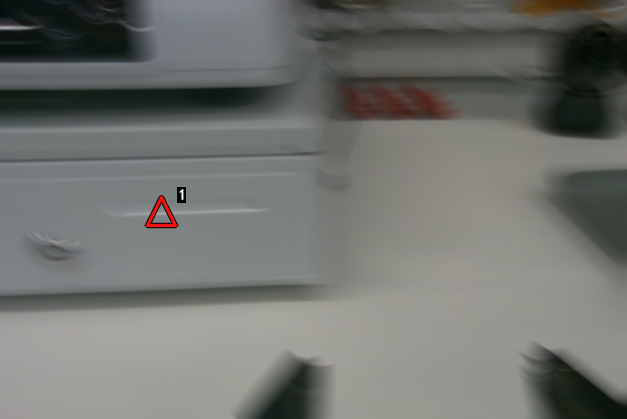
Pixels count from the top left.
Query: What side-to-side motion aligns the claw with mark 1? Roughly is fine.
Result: left 13 cm
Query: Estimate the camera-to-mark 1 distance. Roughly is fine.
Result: around 26 cm
